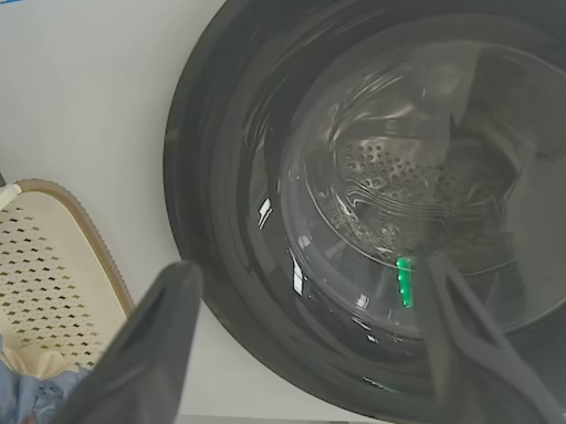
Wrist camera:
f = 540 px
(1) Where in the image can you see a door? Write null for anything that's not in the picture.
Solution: 234,125
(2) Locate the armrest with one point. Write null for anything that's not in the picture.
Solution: null
